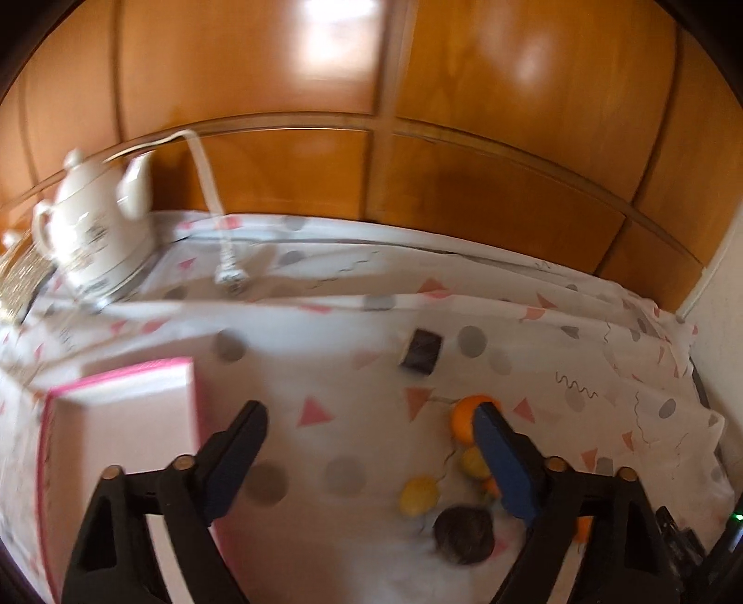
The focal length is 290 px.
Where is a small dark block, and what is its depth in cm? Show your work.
Pixel: (422, 350)
Edges: (414, 373), (431, 331)
Size in pixels = √((431 − 414)² + (373 − 331)²) = 45 px
True size ≈ 3.6 cm
Distance = focal length × true size / size in pixels = 290 × 3.6 / 45 = 23.2 cm
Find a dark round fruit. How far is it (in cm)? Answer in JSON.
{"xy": [464, 534], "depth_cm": 13.0}
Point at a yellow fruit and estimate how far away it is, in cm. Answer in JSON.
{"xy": [420, 496], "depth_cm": 15.3}
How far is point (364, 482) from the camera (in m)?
0.170
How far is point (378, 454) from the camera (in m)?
0.185
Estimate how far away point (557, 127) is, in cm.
21.3
